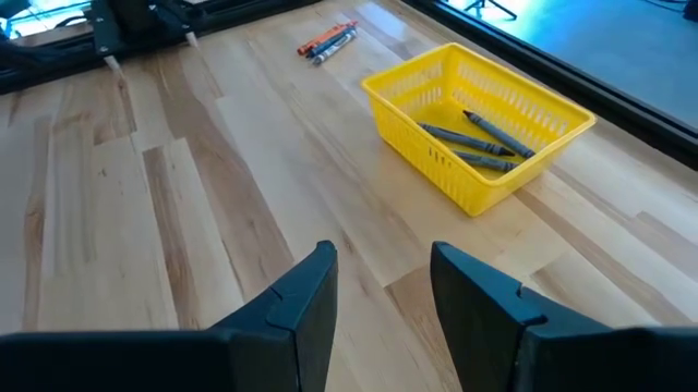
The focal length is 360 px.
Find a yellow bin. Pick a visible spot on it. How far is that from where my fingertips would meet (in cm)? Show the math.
Where the fingertips would meet: at (390, 256), depth ≈ 10.9 cm
Yellow bin: at (449, 81), depth ≈ 35.2 cm
Forward = object depth - fingertip depth = 35.2 - 10.9 = 24.3 cm
Right of the fingertips ≈ 8.3 cm
Down from the fingertips ≈ -13.4 cm
Distance = √(forward² + right² + down²) = √(24.3² + 8.3² + (-13.4)²) = 29.0 cm
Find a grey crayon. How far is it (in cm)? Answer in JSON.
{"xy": [509, 142], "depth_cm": 31.4}
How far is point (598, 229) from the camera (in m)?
0.26
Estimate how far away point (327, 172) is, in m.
0.32
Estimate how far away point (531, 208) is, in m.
0.28
